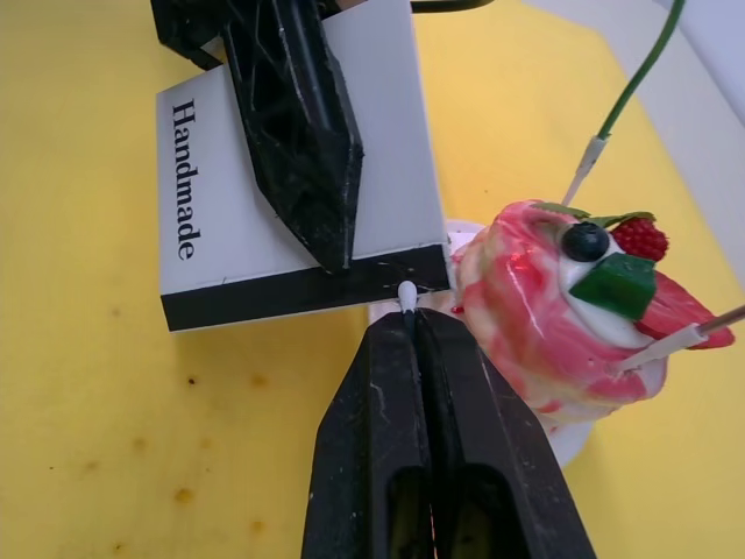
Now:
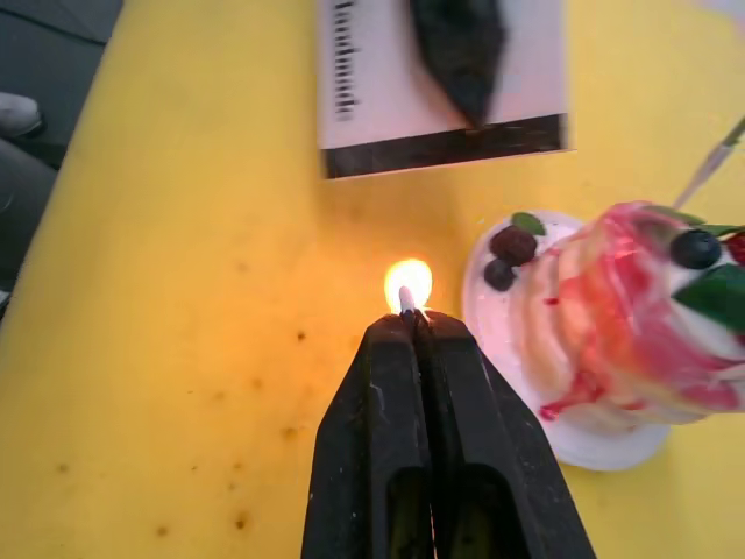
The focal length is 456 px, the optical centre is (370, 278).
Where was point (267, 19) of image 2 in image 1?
[135, 42]
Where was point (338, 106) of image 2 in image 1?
moved
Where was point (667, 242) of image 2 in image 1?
[559, 238]
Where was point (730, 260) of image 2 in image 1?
[617, 249]
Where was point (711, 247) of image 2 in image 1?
[599, 238]
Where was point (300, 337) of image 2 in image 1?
[191, 382]
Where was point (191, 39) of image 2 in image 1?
[43, 64]
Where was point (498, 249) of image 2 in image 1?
hidden
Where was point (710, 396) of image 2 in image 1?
[617, 388]
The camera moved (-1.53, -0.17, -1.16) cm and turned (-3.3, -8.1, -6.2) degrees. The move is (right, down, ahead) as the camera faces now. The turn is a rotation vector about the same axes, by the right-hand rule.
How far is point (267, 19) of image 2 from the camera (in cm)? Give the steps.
Match in image 1: (135, 42)
Lens distortion: small
With the camera's turn undone = (135, 42) rotated by (3.3, 8.1, 6.2) degrees = (232, 2)
Parallax in x = 232 - 267 = -35 px
Pixels from centre = 232 - 370 = -138 px
Depth = (focal length * move right - pixels from centre * move ahead) / parallax = (456 * (-1.53) - (-138) * (-1.16)) / (-35) = (-697.68 - 160.08) / (-35) = -857.76 / (-35) = 24.5 cm
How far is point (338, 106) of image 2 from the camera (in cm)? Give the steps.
Match in image 1: it moved, so can't triangulate
Depth ~ 15.6 cm
